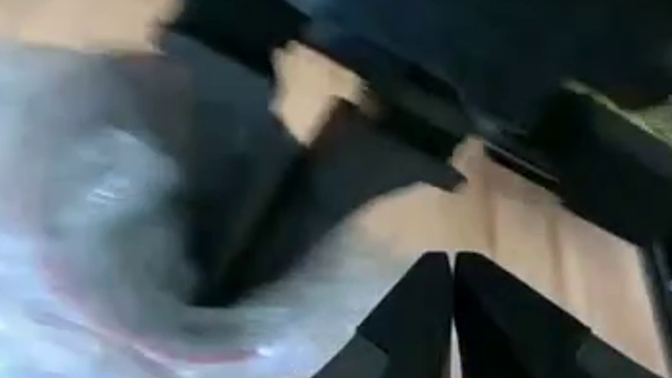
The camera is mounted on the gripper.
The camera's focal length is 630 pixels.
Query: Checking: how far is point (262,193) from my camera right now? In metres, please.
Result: Roughly 0.164 m
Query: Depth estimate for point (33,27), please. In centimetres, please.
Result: Roughly 32.8 cm
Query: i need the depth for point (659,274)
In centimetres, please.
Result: Roughly 38.8 cm
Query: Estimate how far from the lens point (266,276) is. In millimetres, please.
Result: Roughly 181 mm
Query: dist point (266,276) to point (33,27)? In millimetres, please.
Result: Roughly 225 mm
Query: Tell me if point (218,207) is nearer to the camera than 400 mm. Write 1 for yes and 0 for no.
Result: 1
